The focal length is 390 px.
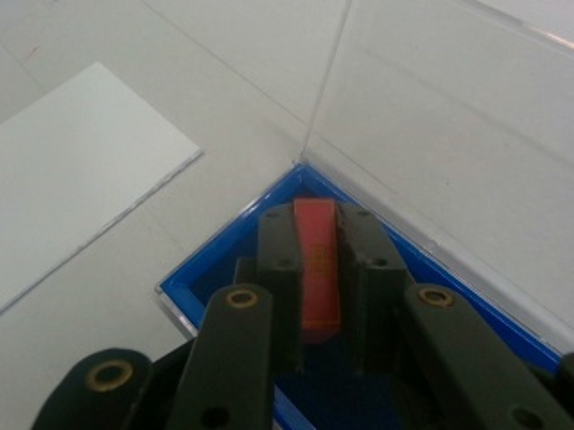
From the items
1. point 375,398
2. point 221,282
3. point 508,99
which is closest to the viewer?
point 375,398

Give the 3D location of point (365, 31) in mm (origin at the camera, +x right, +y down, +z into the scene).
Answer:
(48, -114, 241)

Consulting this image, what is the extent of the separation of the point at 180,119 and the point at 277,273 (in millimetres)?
162

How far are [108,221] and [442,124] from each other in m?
0.175

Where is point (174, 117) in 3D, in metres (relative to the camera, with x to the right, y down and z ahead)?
(-0.063, -0.055, 0.217)

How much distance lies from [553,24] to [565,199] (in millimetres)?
130

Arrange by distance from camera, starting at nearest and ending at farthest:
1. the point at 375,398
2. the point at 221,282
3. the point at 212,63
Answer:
the point at 375,398 < the point at 221,282 < the point at 212,63

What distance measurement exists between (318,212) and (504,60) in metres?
0.181

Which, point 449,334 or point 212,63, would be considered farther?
point 212,63

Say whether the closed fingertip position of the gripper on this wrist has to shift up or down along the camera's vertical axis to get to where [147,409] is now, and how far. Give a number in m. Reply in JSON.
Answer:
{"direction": "down", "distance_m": 0.020}

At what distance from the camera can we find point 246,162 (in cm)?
19.9

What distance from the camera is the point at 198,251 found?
0.520 ft

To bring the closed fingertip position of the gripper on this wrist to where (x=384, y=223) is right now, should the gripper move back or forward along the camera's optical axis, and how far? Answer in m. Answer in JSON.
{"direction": "forward", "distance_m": 0.049}

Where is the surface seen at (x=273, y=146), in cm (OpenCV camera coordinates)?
(-0.7, -3.6, 20.3)

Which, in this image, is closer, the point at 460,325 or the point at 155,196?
the point at 460,325

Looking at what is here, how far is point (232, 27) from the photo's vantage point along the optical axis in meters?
0.251

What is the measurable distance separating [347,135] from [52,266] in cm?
15.6

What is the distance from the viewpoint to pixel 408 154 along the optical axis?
19.5cm

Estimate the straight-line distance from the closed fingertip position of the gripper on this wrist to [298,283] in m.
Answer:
0.033

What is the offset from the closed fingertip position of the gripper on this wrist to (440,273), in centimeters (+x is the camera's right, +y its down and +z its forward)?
(5.1, 1.3, 3.5)

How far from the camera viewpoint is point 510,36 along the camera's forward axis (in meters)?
0.232

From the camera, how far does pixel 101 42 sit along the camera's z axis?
0.253m

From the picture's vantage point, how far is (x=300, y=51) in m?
0.236

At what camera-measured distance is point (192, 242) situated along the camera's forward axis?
179 millimetres

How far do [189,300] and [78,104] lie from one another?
0.151 m

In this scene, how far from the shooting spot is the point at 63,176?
20.1 centimetres

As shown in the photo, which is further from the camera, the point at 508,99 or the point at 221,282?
the point at 508,99
